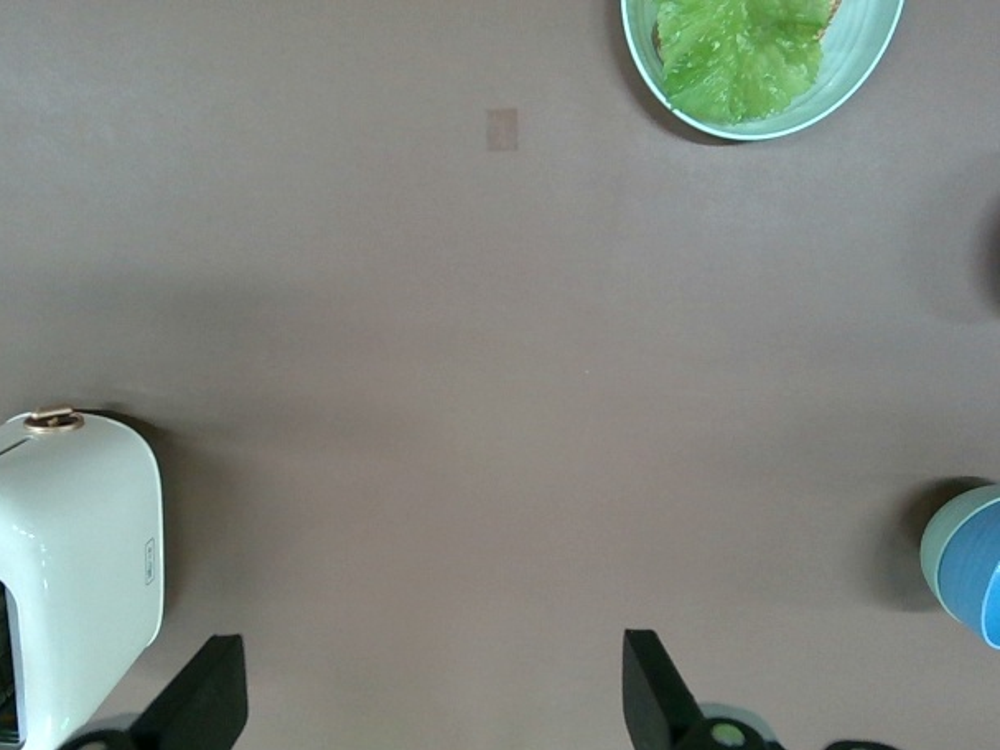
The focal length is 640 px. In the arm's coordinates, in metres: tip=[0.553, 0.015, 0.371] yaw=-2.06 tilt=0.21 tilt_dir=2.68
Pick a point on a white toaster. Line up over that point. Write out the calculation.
White toaster: at (53, 515)
Where the gripper would land: (462, 341)
Offset right in the picture ≈ -0.270 m
Offset up in the picture ≈ -0.084 m
Picture right, in the arm's axes = (cos(yaw), sin(yaw)) = (cos(-2.06), sin(-2.06)) = (-0.470, -0.883)
Picture up, in the arm's axes = (-sin(yaw), cos(yaw)) = (0.883, -0.470)
Move = offset right · picture right + offset up · picture up = -0.270 · (-0.470, -0.883) + (-0.084) · (0.883, -0.470) = (0.053, 0.278) m
Target = tip + move = (0.553, 0.015) + (0.053, 0.278) = (0.606, 0.293) m
Length of the move = √(0.053² + 0.278²) = 0.283 m
Lined up before the move (within 0.02 m)? 0.283 ≥ 0.02, so no
